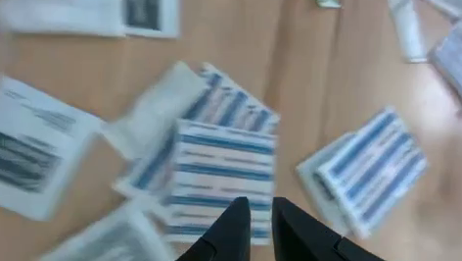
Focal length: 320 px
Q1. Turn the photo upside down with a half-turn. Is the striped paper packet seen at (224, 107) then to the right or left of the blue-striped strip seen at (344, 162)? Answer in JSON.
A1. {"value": "right"}

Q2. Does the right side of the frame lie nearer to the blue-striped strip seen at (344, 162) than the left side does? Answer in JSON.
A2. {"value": "yes"}

